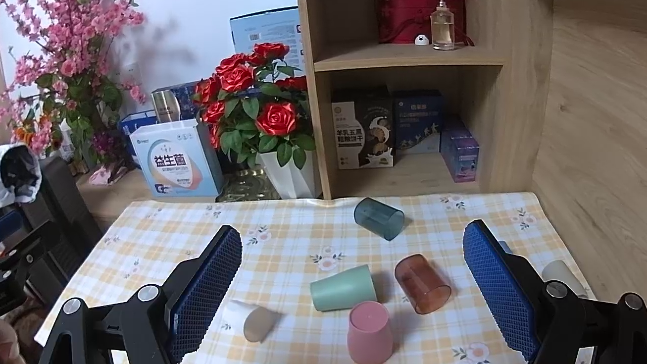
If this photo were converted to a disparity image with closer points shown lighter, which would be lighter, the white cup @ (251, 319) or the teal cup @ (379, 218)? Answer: the white cup
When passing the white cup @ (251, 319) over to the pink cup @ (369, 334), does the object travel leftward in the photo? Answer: no
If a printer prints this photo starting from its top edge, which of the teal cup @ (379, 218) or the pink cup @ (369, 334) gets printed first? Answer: the teal cup
